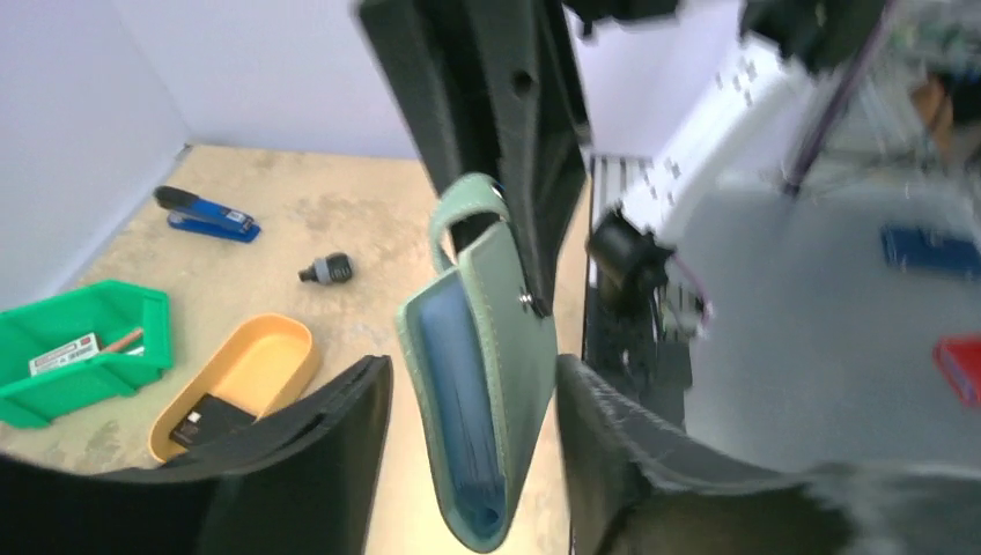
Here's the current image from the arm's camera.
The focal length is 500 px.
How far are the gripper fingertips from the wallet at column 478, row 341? 0.024 metres
